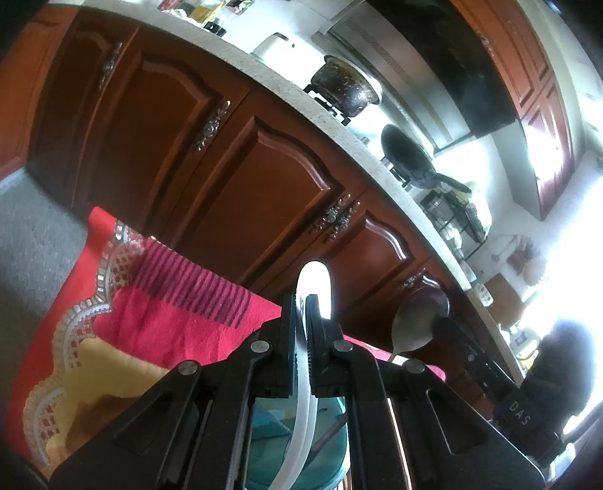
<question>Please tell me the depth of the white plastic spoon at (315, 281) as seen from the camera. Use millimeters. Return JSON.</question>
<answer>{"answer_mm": 130}</answer>
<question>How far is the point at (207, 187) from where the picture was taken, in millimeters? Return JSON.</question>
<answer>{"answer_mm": 585}</answer>
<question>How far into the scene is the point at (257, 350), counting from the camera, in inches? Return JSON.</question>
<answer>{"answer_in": 3.1}</answer>
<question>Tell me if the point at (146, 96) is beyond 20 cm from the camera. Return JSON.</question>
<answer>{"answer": true}</answer>
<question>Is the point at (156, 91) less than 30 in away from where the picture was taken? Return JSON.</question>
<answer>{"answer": true}</answer>
